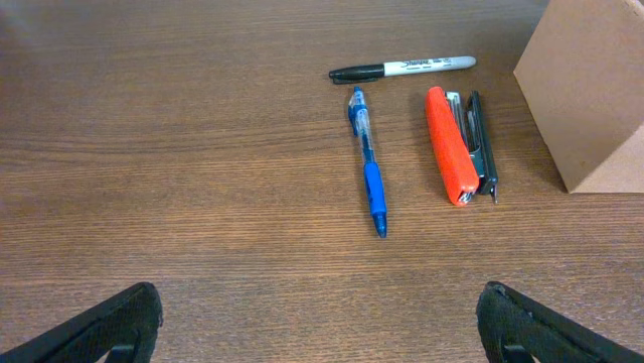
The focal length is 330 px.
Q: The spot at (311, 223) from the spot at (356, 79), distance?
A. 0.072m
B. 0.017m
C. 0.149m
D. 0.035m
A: C
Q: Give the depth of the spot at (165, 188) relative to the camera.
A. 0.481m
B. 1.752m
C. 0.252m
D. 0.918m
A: C
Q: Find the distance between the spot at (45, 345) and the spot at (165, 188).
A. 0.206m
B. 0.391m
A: A
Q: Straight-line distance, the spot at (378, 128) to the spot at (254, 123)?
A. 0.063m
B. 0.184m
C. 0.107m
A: C
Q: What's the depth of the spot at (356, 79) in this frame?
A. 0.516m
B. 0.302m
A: B
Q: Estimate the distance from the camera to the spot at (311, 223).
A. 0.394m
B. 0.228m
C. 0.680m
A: B
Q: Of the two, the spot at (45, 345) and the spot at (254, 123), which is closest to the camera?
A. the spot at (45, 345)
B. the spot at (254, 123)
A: A
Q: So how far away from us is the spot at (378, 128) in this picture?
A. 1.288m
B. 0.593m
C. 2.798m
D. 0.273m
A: D
